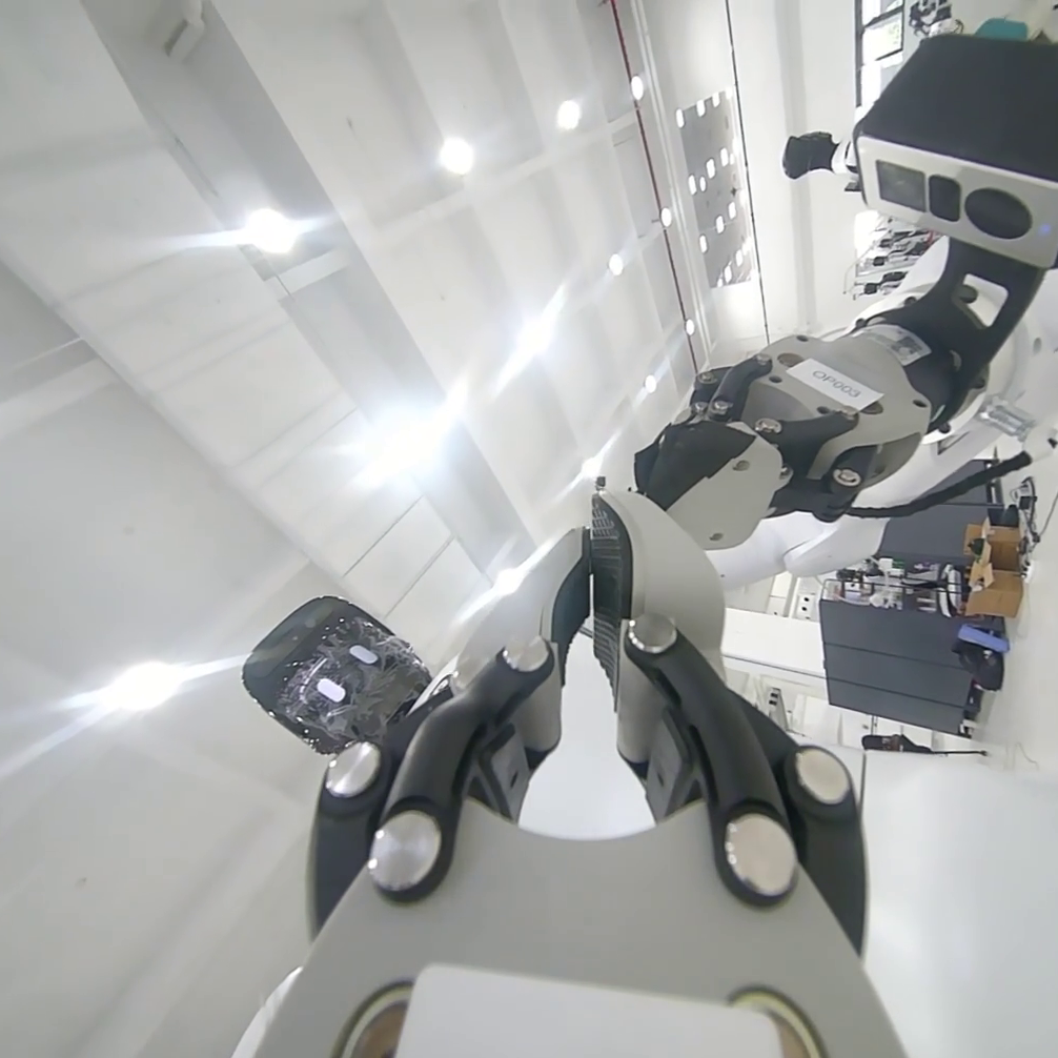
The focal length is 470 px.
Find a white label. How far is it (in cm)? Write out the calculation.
Pixel: (482, 1039)
Edges: (402, 1038), (777, 1038)
Size in the image = 777 − 402 = 375 px
True size ≈ 3.7 cm
Depth = focal length × true size ÷ size in the image = 470 × 3.7 ÷ 375 = 4.6 cm
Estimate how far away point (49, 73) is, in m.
2.67
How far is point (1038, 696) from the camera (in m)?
3.09
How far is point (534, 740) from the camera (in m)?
0.09
